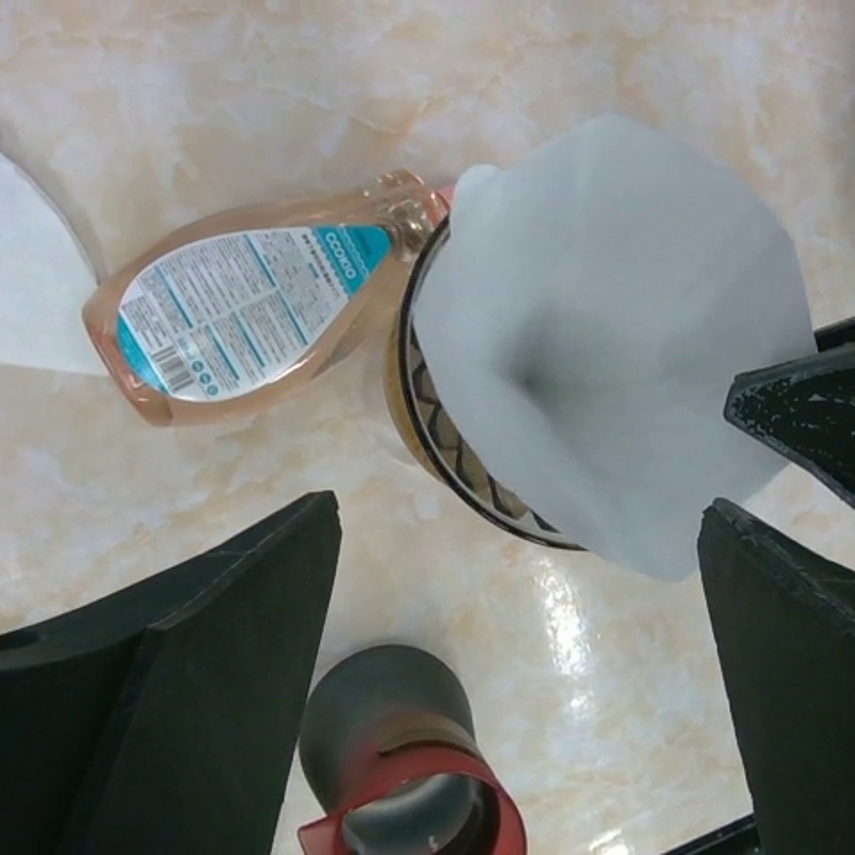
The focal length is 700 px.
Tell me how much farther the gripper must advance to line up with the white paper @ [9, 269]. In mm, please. 176 mm
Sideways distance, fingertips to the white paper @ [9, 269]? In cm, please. 23.3 cm left
